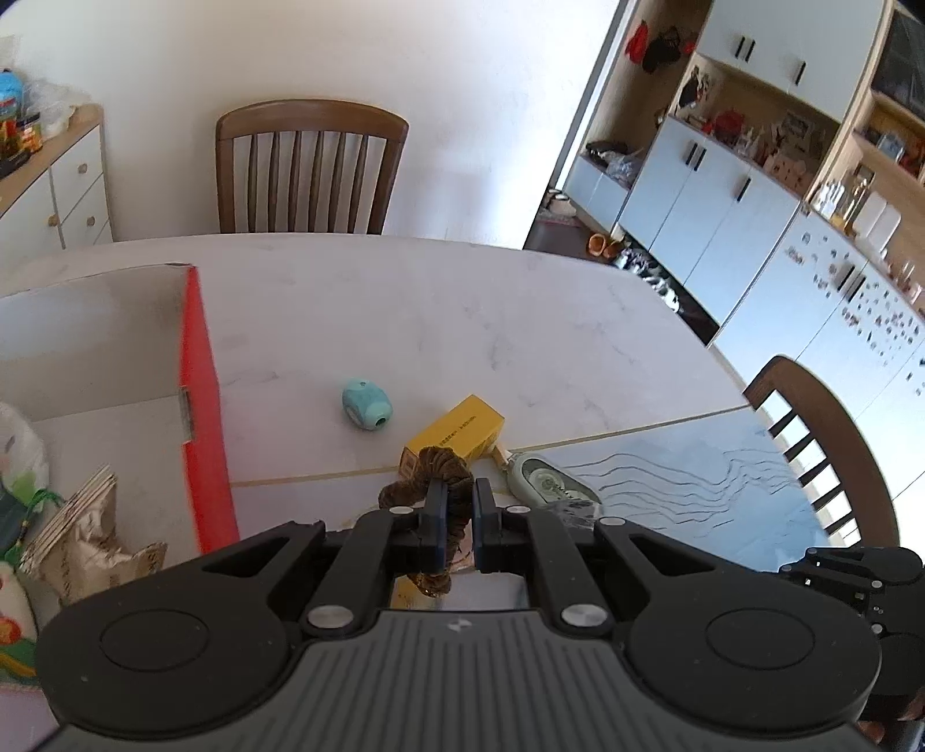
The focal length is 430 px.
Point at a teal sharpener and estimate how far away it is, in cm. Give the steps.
Location: (366, 404)
Opposite edges: (343, 388), (387, 421)
Span in pixels = sqrt((387 - 343)^2 + (421 - 388)^2) = 55 px
Real span: about 3.8 cm
Depth = focal length * real span / span in pixels = 430 * 3.8 / 55 = 29.7 cm
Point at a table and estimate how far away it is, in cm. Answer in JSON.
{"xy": [521, 324], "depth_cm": 42.9}
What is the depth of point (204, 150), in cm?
81.1
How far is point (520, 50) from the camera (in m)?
0.878
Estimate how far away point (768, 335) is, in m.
1.640
